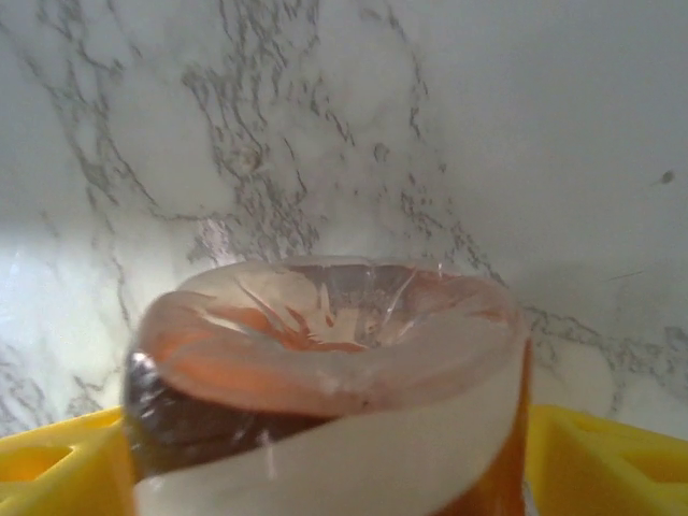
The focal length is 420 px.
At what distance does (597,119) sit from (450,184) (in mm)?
33

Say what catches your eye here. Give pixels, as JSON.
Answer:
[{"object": "orange-tinted bottle", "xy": [323, 355]}]

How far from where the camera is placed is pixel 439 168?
9.4cm

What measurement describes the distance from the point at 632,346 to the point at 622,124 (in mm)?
48

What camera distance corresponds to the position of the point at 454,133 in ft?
0.304

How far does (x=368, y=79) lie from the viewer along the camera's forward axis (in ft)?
0.308

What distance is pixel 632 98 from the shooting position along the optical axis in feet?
0.288

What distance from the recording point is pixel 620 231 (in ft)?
0.298

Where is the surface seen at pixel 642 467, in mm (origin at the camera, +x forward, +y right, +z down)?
(71, 51, 35)

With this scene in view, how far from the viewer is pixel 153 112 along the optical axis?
0.101 metres

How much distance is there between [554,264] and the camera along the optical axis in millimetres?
93

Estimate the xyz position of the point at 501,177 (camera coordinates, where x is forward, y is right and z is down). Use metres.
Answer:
(0.093, 0.035, -0.018)

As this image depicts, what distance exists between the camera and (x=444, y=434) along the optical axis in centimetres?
7.9

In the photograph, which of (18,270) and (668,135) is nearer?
(668,135)

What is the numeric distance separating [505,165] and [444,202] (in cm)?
1.5

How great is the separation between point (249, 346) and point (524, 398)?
2.46 inches

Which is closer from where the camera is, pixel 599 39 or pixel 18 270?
pixel 599 39
